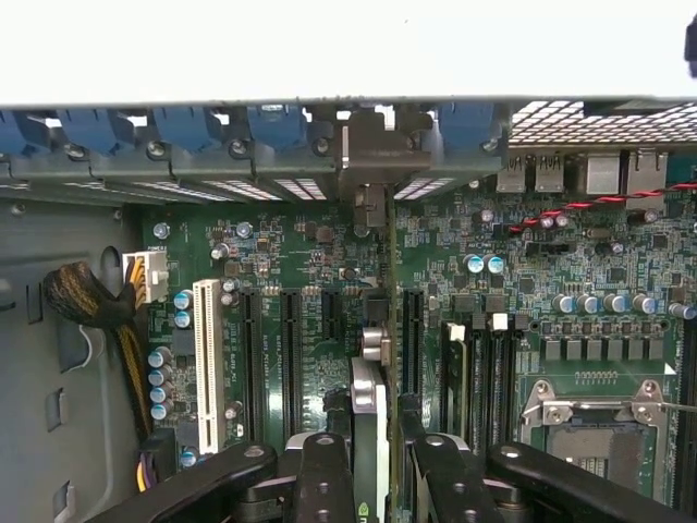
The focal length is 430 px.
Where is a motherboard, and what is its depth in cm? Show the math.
Position in the image: (570, 305)
Opposite edges: (149, 313), (682, 348)
Size in pixels = √((682 - 149)² + (348 - 313)²) = 534 px
Real size ≈ 27.3 cm
Distance from the camera = focal length · real size / size in pixels = 430 · 27.3 / 534 = 22.0 cm
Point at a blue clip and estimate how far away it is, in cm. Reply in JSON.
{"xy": [98, 130], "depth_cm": 9.3}
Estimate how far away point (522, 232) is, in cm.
21.2
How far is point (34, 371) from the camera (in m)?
0.151
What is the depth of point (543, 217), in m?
0.185
